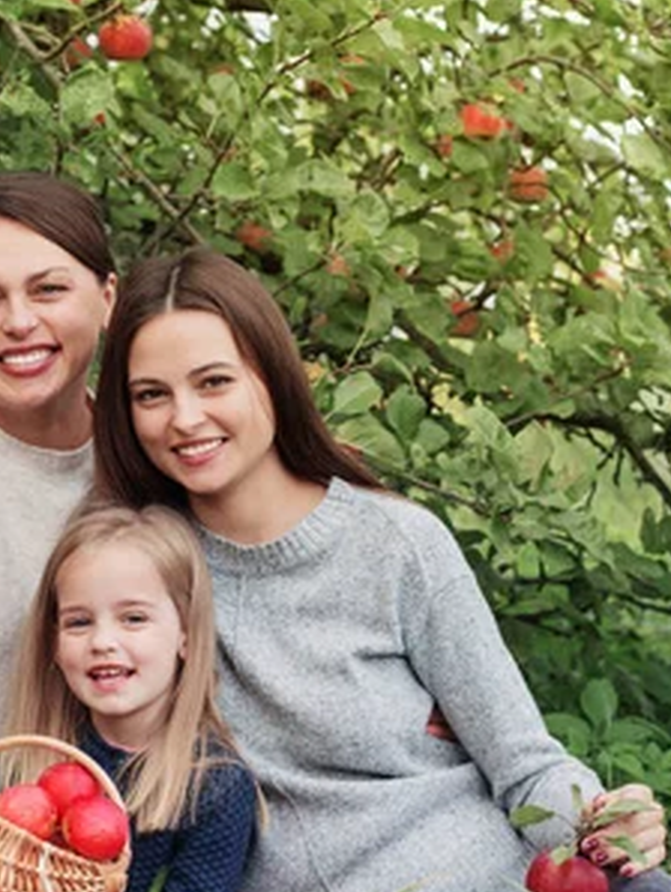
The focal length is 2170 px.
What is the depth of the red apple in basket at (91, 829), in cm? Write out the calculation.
Edges: (100, 794), (100, 863)
Real span: about 7.6 cm
Span in the image = 863 - 794 = 69 px
Depth = focal length * real span / span in the image = 2170 * 7.6 / 69 = 239.0 cm
